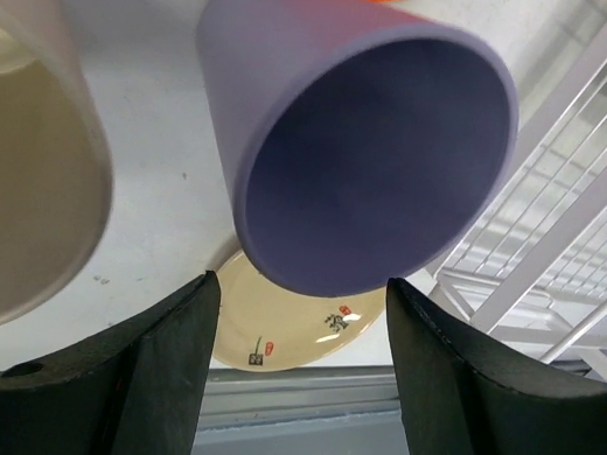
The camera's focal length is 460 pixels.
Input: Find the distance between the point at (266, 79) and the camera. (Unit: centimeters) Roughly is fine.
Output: 11 cm
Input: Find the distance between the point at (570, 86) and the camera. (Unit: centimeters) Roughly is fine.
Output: 24 cm
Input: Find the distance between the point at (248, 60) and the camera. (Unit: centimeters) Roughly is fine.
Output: 13 cm
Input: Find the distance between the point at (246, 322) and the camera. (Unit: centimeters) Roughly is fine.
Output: 34 cm
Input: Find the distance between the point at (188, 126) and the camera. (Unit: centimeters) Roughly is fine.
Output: 23 cm
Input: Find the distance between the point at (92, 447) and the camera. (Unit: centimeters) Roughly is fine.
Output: 7 cm
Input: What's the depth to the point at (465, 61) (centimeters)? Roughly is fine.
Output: 13 cm
